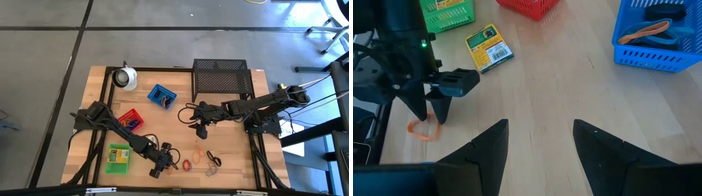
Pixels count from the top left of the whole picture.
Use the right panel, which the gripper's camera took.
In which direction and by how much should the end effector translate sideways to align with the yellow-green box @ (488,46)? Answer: 8.8 cm left
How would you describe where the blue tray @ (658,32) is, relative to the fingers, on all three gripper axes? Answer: 18.9 cm right / 5.3 cm up / 18.8 cm forward
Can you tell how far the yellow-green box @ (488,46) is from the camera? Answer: 35.4 cm
